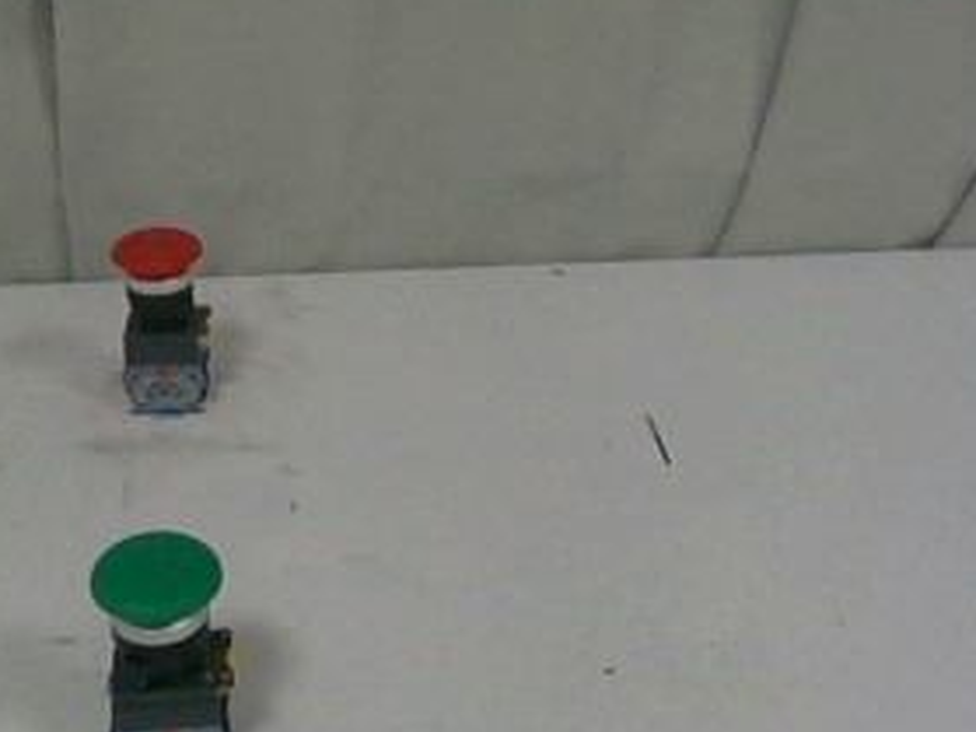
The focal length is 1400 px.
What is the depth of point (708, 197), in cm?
69.7
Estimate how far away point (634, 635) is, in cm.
48.4
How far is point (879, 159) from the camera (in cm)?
68.3
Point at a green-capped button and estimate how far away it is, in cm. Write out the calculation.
Pixel: (155, 583)
Edges: (97, 599), (219, 558)
Size in the image = sqrt((219 - 97)**2 + (599 - 558)**2) = 129 px
Physical size ~ 3.7 cm
Distance from the camera = focal length * physical size / size in the image = 1400 * 3.7 / 129 = 40.2 cm
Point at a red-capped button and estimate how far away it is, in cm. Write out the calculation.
Pixel: (155, 257)
Edges: (113, 253), (201, 253)
Size in the image = 201 - 113 = 88 px
Physical size ~ 3.6 cm
Distance from the camera = focal length * physical size / size in the image = 1400 * 3.6 / 88 = 57.3 cm
